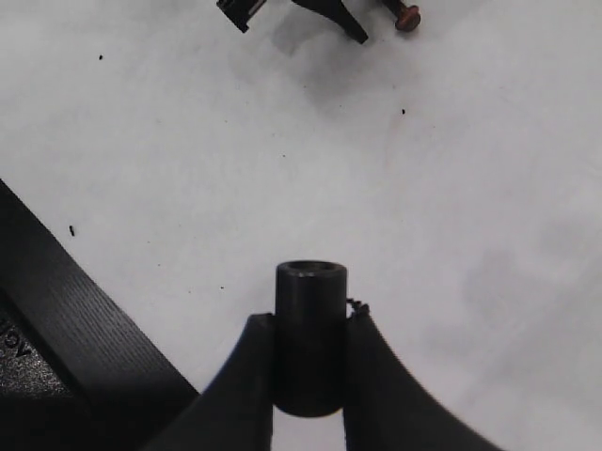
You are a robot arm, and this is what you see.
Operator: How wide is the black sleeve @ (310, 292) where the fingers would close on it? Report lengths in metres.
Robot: 0.015 meters
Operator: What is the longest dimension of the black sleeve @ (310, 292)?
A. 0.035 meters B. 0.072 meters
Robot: A.
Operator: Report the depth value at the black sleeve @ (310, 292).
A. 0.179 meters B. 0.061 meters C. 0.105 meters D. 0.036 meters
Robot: C.
